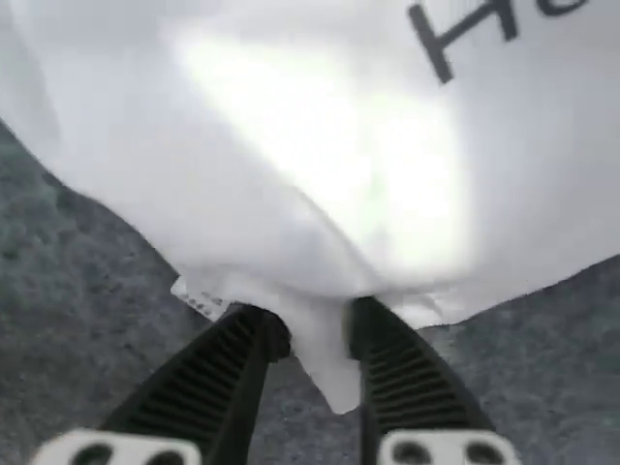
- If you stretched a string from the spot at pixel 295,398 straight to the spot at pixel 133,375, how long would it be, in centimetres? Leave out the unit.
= 5.0
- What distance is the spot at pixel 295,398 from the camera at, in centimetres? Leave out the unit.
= 13.8
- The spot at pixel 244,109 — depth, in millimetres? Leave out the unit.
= 102
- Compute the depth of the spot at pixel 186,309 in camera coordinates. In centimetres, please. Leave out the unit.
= 12.3
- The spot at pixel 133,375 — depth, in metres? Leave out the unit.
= 0.134
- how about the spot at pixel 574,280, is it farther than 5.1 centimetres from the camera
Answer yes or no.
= Yes.
